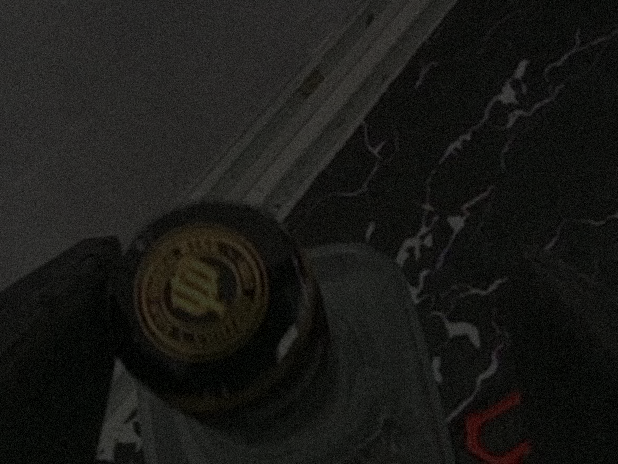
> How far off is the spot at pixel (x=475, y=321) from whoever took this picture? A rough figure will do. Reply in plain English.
The spot at pixel (x=475, y=321) is at a depth of 401 millimeters.
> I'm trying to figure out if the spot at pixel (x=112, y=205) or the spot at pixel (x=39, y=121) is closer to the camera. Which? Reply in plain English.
For the spot at pixel (x=112, y=205) versus the spot at pixel (x=39, y=121), closer to the camera is the spot at pixel (x=39, y=121).
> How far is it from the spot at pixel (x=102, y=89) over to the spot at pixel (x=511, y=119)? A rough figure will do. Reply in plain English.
The distance separating the spot at pixel (x=102, y=89) and the spot at pixel (x=511, y=119) is roughly 193 millimeters.
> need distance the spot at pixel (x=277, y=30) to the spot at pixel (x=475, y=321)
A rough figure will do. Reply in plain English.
As the crow flies, the spot at pixel (x=277, y=30) to the spot at pixel (x=475, y=321) is 168 millimeters.
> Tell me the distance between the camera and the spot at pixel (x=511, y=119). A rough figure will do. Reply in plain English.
The spot at pixel (x=511, y=119) is at a depth of 432 millimeters.
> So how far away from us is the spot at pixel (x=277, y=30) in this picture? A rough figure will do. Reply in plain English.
Seen from the camera, the spot at pixel (x=277, y=30) lies at a depth of 440 millimeters.
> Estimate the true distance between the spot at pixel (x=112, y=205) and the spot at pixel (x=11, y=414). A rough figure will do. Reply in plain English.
distance from the spot at pixel (x=112, y=205) to the spot at pixel (x=11, y=414) is roughly 316 millimeters
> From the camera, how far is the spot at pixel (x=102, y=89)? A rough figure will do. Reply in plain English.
Looking through the camera, the spot at pixel (x=102, y=89) is about 356 millimeters away.
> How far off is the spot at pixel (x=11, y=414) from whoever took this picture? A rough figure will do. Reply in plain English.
The z-distance from the camera to the spot at pixel (x=11, y=414) is 103 millimeters.
